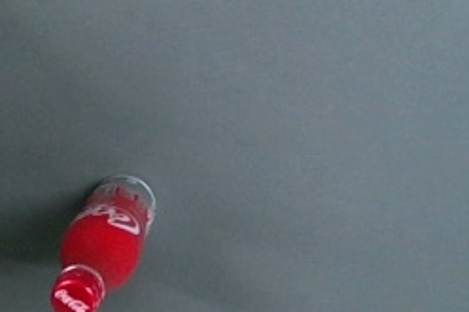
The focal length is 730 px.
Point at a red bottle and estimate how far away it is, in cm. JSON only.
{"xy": [103, 241], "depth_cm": 46.2}
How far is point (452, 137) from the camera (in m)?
0.57
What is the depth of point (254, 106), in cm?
57.2
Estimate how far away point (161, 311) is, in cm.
61.8
